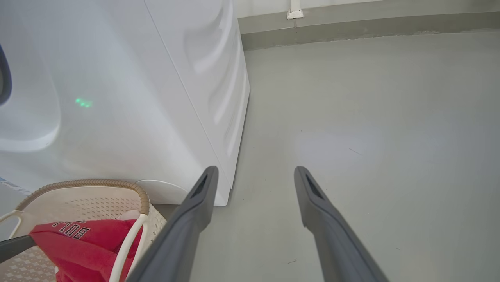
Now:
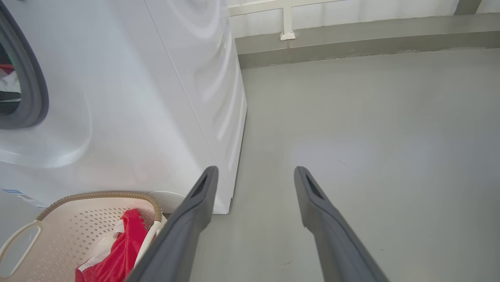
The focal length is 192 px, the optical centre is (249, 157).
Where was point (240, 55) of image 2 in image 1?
[243, 34]
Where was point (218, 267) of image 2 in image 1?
[214, 264]
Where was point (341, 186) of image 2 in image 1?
[353, 178]
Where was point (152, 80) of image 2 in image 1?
[121, 35]
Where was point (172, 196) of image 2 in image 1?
[162, 185]
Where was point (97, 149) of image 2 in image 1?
[71, 130]
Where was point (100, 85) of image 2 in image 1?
[58, 43]
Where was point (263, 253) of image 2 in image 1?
[264, 251]
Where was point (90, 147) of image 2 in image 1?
[63, 128]
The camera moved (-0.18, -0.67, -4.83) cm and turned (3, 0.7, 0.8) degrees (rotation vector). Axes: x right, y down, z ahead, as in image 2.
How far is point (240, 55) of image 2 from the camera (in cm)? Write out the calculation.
Match in image 1: (243, 34)
Lens distortion: small
With the camera's turn undone = (243, 34) rotated by (-3, -0.7, -0.8) degrees = (239, 48)
Shift in y = 48 − 55 = -7 px, too small to triangulate
Estimated depth ≈ 93.7 cm
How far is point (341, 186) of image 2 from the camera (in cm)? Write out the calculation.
Match in image 1: (353, 178)
Lens distortion: small
With the camera's turn undone = (353, 178) rotated by (-3, -0.7, -0.8) degrees = (351, 187)
Shift in x = 351 − 341 = 10 px
Pixels from centre = 351 − 249 = 102 px
Depth = (focal length × move right − pixels from centre × move ahead) ÷ shift = (192 × (-0.18) − 102 × (-4.83)) ÷ 10 = (-34.56 − (-492.66)) ÷ 10 = 458.1 ÷ 10 = 45.8 cm
